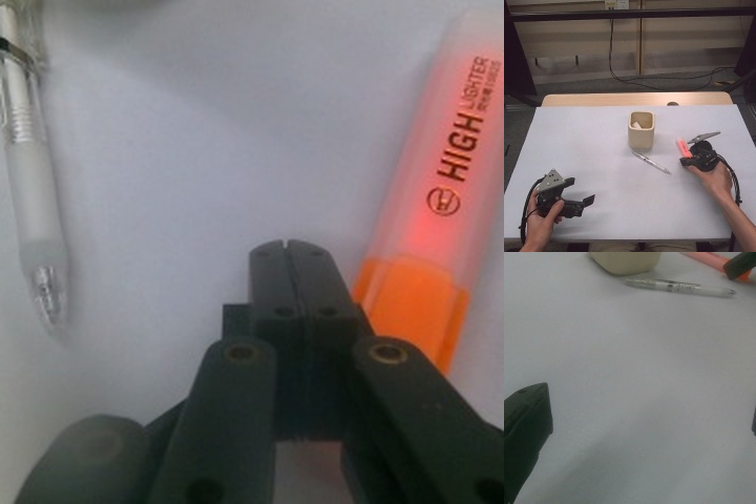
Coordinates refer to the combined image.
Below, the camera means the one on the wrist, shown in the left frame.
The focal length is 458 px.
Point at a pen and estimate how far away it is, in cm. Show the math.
Location: (26, 158)
Edges: (7, 167), (51, 162)
Size in pixels = sqrt((51 - 7)^2 + (167 - 162)^2) = 44 px
True size: about 1.2 cm
Depth = focal length * true size / size in pixels = 458 * 1.2 / 44 = 12.5 cm
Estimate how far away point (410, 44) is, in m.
0.14
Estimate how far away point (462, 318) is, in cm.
10.5
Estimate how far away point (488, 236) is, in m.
0.11
